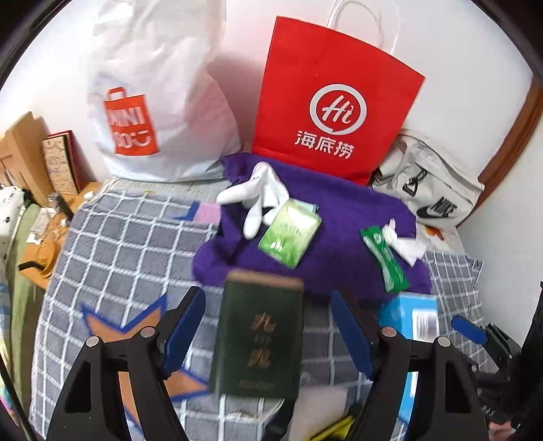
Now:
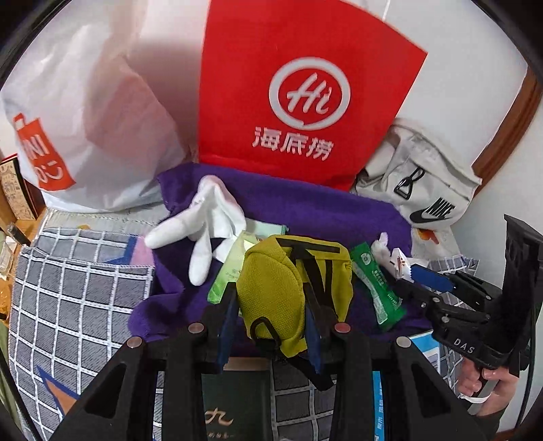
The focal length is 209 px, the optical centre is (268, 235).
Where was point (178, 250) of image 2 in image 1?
[237, 211]
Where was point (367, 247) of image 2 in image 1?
[379, 229]
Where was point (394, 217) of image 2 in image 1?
[402, 211]
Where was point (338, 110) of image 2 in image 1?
[357, 121]
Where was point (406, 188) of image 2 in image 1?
[413, 187]
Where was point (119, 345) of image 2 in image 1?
[176, 282]
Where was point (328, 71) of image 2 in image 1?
[351, 93]
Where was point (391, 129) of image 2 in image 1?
[399, 138]
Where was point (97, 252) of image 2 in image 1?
[163, 211]
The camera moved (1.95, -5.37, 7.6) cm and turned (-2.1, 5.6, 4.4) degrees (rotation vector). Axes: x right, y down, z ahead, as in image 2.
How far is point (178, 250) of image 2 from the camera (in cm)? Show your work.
Same point in image 1: (237, 211)
Lens distortion: too large to triangulate
Depth by eye ~ 19.5 cm
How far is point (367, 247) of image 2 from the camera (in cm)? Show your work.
Same point in image 1: (379, 229)
Lens distortion: too large to triangulate
Depth by eye ~ 27.9 cm
